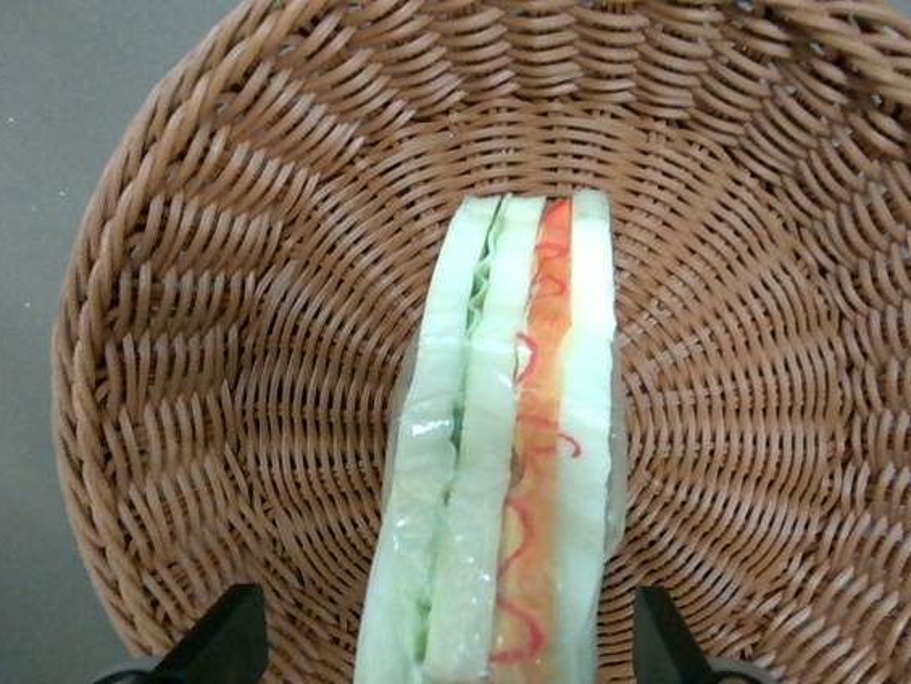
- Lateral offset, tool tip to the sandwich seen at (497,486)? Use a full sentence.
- To line the gripper up with the sandwich seen at (497,486), it needs to move 0.011 m right.
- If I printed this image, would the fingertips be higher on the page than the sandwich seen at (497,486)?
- No.
